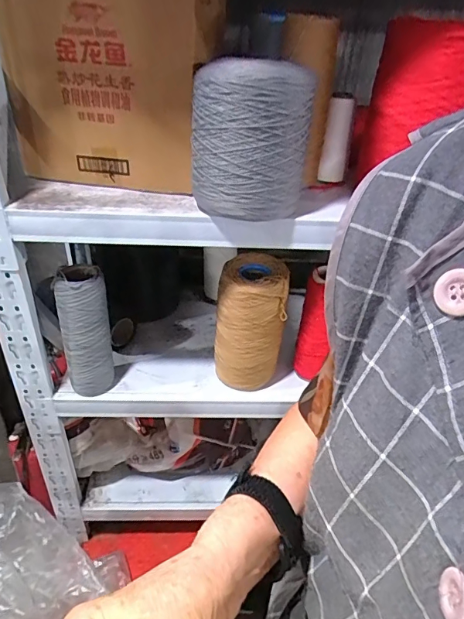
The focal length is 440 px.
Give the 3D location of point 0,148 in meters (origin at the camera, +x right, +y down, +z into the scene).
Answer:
(-0.393, -0.274, 0.748)

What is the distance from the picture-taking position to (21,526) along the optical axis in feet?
3.955

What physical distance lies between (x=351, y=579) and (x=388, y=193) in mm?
228

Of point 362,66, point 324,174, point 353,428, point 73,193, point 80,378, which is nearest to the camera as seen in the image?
point 353,428

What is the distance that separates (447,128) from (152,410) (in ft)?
2.939

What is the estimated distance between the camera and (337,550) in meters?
0.272

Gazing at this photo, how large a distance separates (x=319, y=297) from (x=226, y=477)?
0.701 meters

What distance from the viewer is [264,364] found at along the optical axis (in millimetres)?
1001

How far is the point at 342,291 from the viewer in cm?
27.6

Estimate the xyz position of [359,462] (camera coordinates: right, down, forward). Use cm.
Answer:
(7.5, 9.0, 25.9)

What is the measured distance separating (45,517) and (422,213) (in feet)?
4.376

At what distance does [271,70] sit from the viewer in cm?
61.8

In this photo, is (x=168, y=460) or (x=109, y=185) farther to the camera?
(x=168, y=460)

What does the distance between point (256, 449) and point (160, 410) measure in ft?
1.598

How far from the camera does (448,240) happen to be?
22.5cm

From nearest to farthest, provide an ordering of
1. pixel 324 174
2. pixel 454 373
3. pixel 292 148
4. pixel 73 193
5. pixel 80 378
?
pixel 454 373
pixel 292 148
pixel 73 193
pixel 324 174
pixel 80 378

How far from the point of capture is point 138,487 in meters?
1.306

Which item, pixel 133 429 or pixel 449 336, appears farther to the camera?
pixel 133 429

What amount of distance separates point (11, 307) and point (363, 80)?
3.464ft

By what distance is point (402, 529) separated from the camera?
241 millimetres

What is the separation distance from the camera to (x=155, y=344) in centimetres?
116.5

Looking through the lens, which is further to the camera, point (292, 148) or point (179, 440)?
point (179, 440)

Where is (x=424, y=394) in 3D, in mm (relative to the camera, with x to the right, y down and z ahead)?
(103, 46, 236)
